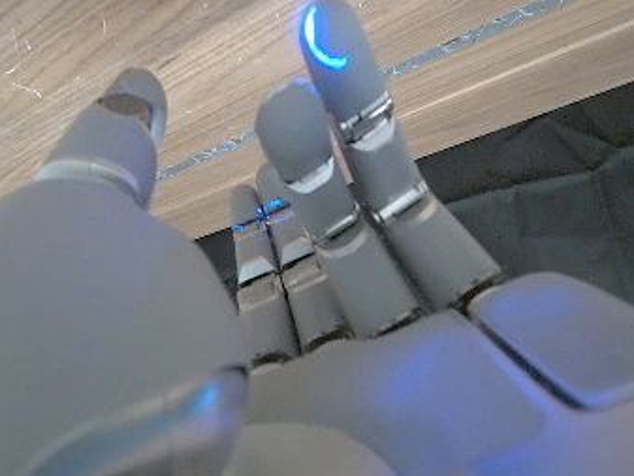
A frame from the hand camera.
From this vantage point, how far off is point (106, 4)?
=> About 20.2 cm.
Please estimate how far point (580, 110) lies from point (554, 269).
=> About 18.0 cm, straight-line.
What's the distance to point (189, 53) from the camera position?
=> Around 25.4 cm.
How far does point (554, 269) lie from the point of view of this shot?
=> 52.9 cm from the camera.
